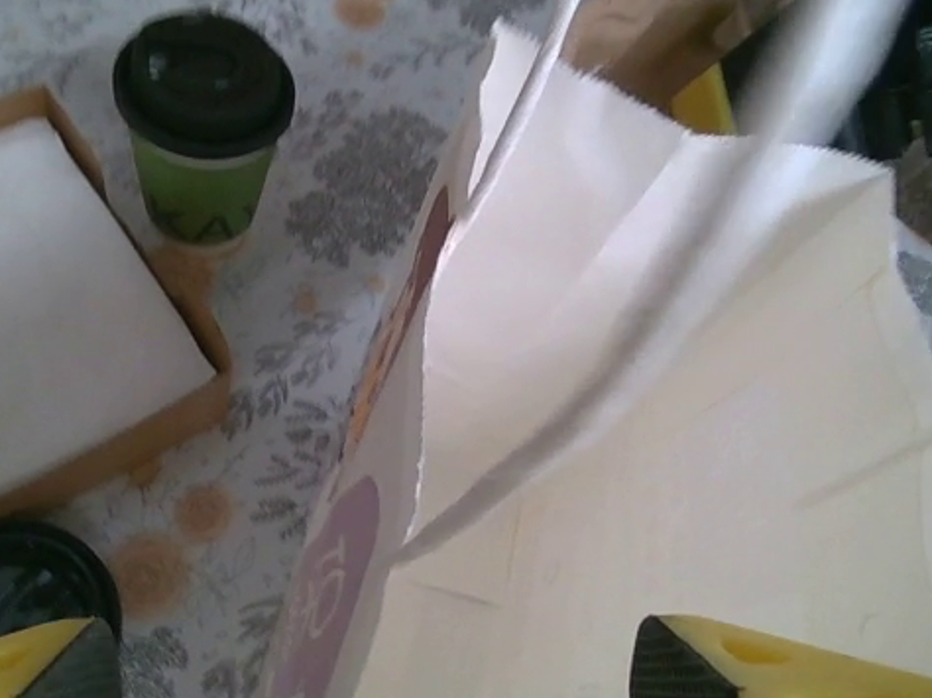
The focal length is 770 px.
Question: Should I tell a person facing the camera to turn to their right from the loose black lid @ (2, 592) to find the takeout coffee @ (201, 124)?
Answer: No

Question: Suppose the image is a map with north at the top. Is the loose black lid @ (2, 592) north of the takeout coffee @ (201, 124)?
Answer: No

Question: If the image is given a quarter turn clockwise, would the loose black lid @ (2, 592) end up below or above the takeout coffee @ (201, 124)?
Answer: Above

